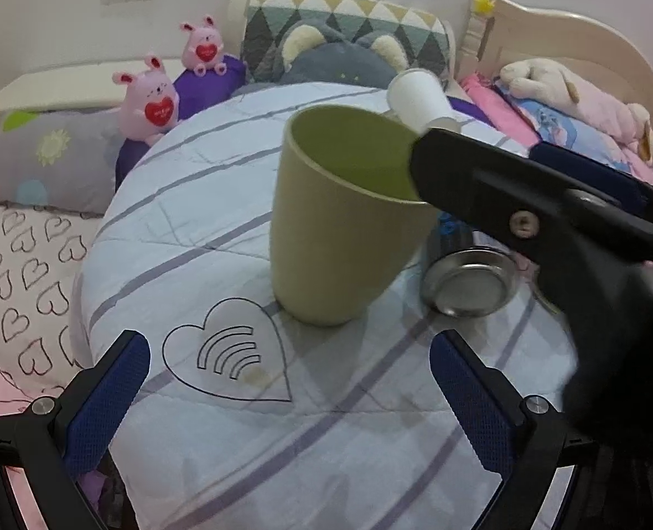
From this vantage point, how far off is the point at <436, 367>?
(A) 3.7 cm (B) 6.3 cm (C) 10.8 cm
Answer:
(C)
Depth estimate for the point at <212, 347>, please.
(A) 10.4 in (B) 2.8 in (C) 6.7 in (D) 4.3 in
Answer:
(C)
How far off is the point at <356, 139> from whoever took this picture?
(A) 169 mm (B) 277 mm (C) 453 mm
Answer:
(A)
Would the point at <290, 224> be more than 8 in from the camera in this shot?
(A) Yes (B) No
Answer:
(B)
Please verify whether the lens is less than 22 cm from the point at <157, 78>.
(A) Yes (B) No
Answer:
(B)
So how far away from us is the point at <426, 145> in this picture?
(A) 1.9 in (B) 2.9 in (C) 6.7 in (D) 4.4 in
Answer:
(B)
